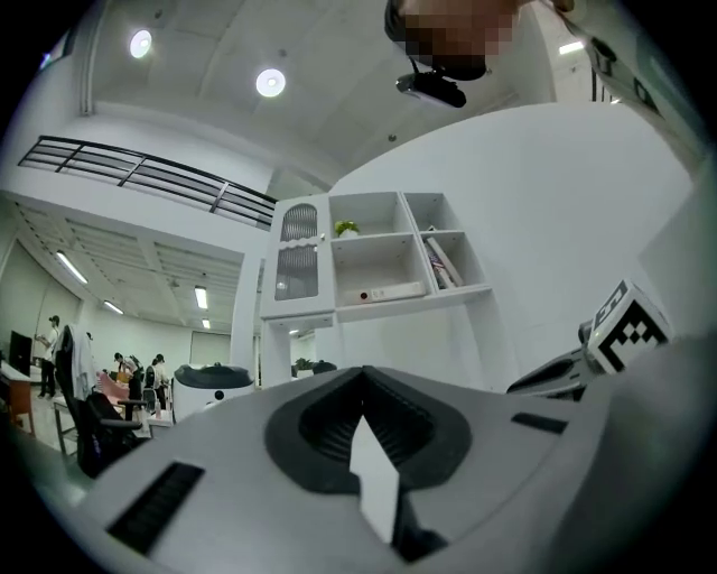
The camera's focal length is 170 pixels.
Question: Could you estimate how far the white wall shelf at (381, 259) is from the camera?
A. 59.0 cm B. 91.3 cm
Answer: B

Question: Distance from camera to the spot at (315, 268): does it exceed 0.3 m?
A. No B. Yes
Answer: B

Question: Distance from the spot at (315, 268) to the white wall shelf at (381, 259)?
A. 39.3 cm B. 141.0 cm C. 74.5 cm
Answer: A

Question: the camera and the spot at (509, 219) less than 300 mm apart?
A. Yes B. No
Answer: B

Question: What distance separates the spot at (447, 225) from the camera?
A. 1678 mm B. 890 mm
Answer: B

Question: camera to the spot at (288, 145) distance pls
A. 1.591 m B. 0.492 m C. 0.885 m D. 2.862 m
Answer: D

